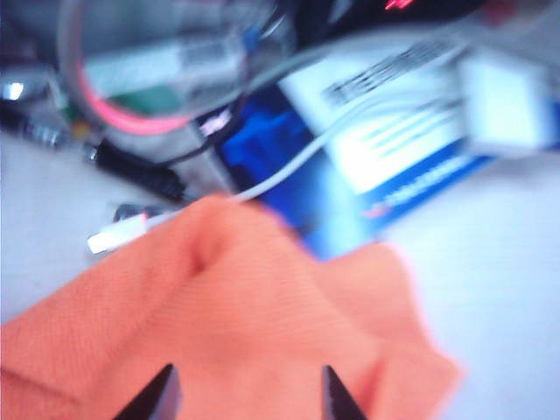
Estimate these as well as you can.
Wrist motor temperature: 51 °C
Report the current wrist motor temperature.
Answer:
The wrist motor temperature is 51 °C.
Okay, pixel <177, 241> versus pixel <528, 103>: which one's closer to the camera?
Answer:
pixel <177, 241>
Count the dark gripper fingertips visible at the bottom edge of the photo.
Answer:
There are two dark gripper fingertips.
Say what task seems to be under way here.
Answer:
The gripper seems to be reaching for a cloth on a cluttered table.
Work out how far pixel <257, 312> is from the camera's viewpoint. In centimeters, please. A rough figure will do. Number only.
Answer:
14
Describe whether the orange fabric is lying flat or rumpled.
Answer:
Rumpled, with folds
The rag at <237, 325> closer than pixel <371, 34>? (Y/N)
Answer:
Y
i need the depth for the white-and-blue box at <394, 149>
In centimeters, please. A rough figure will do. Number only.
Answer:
20
